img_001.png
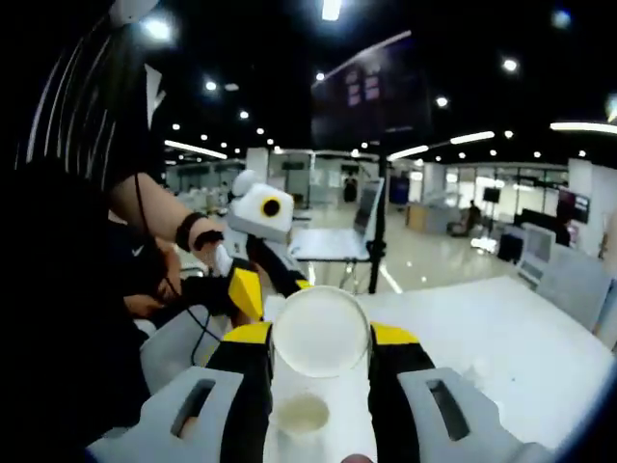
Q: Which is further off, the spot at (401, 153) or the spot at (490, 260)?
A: The spot at (401, 153).
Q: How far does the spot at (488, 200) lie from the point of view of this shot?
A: Approx. 3.38 metres.
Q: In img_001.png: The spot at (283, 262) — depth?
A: Approx. 0.25 metres.
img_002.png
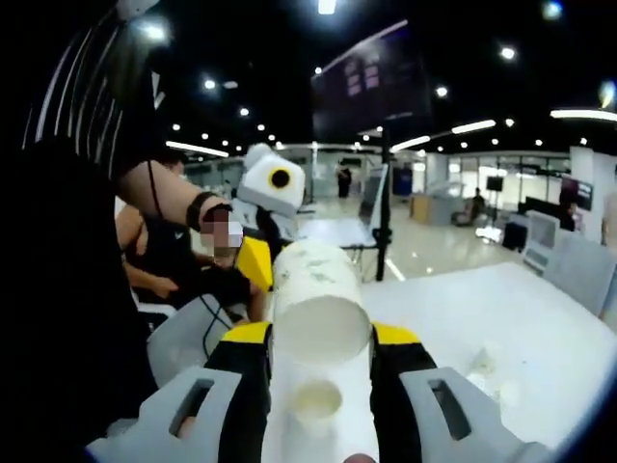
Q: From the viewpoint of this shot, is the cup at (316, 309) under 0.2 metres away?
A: Yep.
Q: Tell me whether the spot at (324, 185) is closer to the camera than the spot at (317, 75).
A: Nope.
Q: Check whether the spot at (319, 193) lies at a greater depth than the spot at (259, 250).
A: Yep.
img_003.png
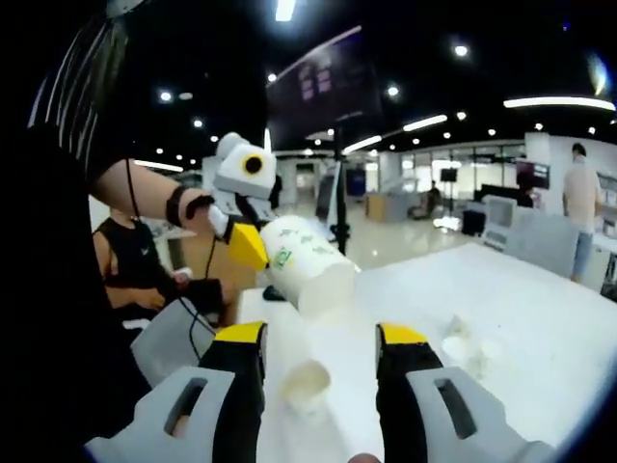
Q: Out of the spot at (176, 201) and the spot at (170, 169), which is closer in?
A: The spot at (176, 201).
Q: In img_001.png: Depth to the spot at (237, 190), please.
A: Approx. 0.25 metres.
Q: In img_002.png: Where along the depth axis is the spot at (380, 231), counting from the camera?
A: Approx. 0.78 metres.
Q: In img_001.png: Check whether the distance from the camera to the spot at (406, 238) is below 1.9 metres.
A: Nope.
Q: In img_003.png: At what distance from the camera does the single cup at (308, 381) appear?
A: Approx. 0.21 metres.
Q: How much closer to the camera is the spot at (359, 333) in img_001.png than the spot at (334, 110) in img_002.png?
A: 0.62 metres.
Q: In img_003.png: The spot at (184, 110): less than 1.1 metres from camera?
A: Nope.
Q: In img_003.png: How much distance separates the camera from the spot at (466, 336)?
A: Approx. 0.30 metres.
